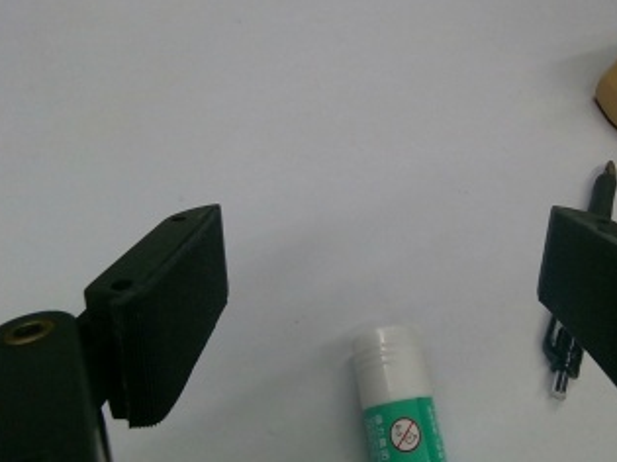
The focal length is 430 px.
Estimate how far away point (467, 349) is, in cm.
17.9
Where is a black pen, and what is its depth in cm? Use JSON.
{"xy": [563, 349], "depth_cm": 18.0}
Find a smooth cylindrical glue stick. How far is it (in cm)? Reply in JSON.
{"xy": [388, 359], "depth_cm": 14.9}
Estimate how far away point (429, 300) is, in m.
0.188
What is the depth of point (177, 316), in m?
0.079
